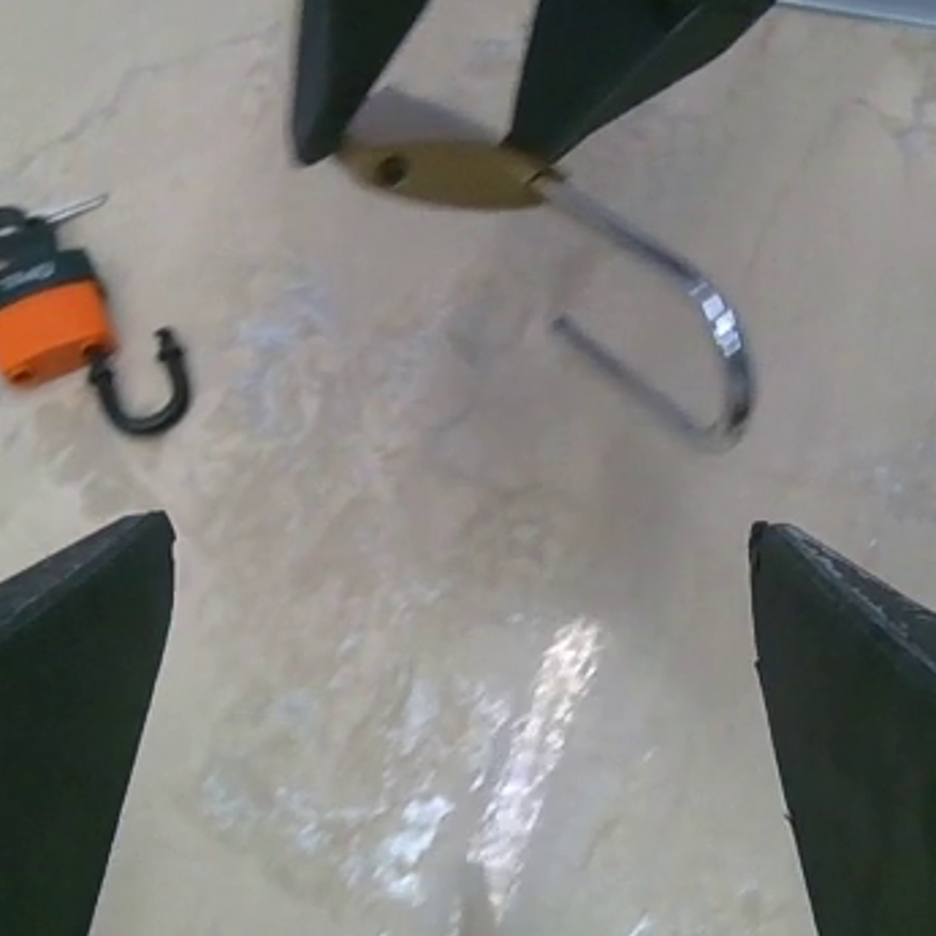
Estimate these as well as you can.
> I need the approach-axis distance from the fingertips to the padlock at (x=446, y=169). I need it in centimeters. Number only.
12.4
